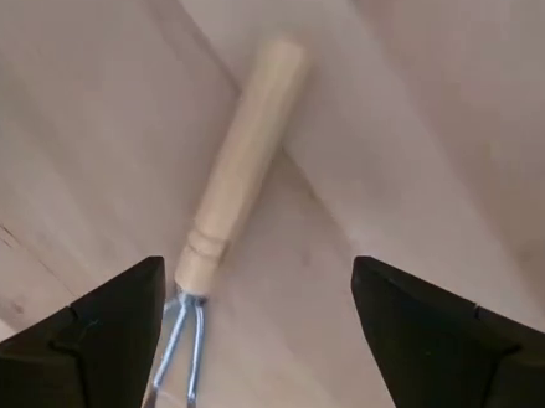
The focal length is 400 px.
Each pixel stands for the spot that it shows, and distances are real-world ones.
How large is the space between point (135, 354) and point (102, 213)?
0.274ft

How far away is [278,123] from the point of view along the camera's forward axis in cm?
13.1

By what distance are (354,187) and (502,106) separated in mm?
58

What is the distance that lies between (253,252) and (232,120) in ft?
0.167

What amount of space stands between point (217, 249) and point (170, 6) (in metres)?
0.085

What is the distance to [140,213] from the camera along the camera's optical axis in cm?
15.0

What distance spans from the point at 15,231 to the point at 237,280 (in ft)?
0.298

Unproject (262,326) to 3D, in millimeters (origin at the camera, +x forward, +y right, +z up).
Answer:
(166, -5, -51)

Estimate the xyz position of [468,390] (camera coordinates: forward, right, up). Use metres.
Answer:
(0.067, 0.031, -0.030)

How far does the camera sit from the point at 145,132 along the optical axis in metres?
0.143

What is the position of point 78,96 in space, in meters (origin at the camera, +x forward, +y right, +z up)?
(0.138, -0.070, 0.039)

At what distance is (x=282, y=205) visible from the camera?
153 millimetres

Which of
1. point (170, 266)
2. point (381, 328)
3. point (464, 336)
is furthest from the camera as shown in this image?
point (170, 266)

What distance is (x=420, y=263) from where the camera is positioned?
0.164 meters

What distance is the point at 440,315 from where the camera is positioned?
7.4 cm

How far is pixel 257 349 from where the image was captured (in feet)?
0.552

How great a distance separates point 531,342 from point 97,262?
14.1 cm

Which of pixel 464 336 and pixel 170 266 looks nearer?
pixel 464 336

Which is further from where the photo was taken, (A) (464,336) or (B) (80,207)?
(B) (80,207)

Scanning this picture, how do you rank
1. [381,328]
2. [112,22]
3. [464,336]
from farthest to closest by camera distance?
[112,22], [381,328], [464,336]

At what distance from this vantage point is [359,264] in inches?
4.16

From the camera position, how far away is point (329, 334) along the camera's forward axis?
0.553ft
